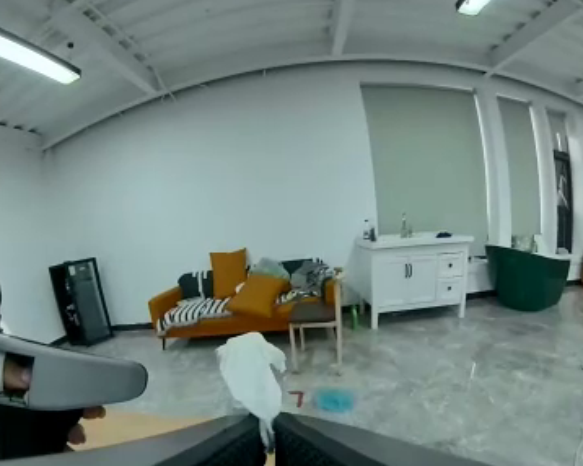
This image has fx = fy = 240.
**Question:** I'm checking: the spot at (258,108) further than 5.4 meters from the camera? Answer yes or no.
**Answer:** no

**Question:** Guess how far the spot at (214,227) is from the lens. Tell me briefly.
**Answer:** 2.55 meters or so.

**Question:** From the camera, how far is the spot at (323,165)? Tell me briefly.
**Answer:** 2.54 meters or so.

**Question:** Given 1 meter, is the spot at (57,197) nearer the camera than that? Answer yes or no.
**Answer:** no

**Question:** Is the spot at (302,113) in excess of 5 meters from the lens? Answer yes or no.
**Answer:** no

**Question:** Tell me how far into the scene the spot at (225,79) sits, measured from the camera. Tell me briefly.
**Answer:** That's 2.55 meters.

